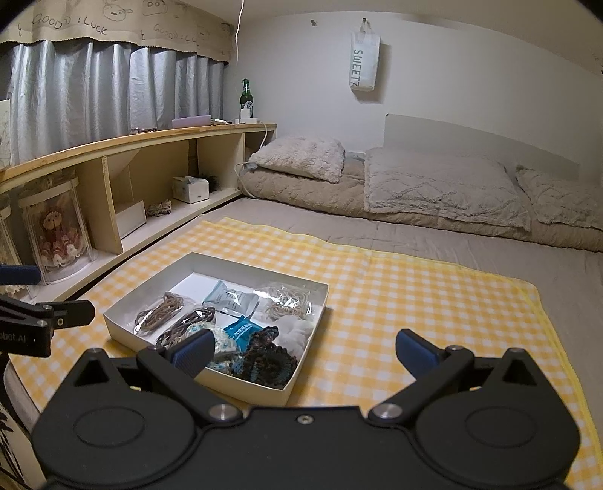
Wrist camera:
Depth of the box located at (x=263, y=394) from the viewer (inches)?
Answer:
Close to 11.7 in.
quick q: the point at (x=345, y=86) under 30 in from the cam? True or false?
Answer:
false
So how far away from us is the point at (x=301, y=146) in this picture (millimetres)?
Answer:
Maybe 1095 mm.
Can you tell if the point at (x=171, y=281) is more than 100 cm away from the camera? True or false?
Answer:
false
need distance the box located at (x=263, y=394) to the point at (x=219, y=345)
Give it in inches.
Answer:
roughly 3.9 in
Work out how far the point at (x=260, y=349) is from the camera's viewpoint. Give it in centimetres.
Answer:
Its depth is about 32.6 cm.
